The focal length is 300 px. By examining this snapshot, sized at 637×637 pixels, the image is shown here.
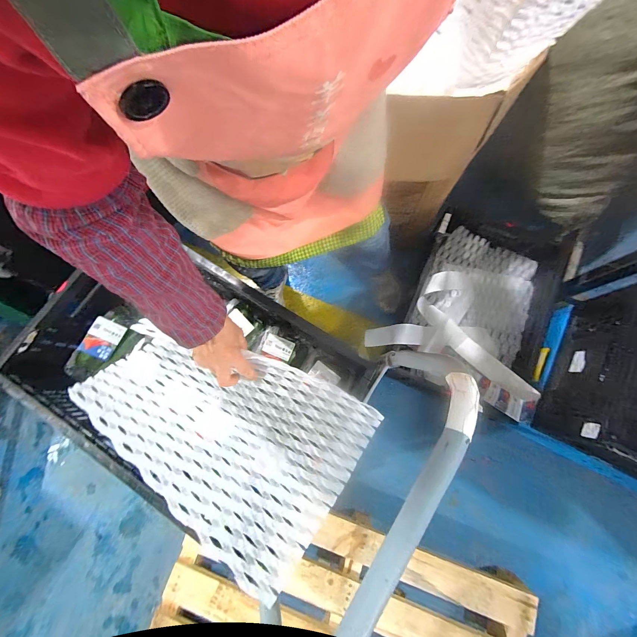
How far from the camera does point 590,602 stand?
924 mm

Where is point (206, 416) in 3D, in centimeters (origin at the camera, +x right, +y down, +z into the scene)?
(-20.4, 17.8, 54.6)

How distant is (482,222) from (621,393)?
0.64 m

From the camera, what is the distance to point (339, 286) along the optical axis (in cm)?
116.5

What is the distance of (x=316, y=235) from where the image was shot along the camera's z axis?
2.159ft

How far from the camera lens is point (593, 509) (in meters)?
0.97

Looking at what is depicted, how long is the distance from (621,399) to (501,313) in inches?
15.56

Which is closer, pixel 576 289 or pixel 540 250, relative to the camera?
pixel 576 289

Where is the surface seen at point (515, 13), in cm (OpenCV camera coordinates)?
(35.1, -54.2, 53.1)

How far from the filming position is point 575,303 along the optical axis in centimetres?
89.3

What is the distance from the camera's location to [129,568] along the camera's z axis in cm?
98.8

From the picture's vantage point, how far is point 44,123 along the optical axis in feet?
0.65

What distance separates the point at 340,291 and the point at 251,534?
85.8 cm

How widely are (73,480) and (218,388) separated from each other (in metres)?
0.91

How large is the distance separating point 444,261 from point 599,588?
3.691ft

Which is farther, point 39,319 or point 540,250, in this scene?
point 540,250

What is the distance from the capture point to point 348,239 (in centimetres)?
73.1

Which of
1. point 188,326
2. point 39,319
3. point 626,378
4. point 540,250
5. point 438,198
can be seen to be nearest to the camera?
point 188,326

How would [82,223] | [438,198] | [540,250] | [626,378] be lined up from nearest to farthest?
[82,223] → [626,378] → [438,198] → [540,250]

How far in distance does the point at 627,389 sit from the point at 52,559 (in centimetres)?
171.0

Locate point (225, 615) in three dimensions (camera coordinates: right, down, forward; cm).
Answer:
(-26.9, 85.5, 86.2)

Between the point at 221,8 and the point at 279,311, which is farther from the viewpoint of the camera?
the point at 279,311

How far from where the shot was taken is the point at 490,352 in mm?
943
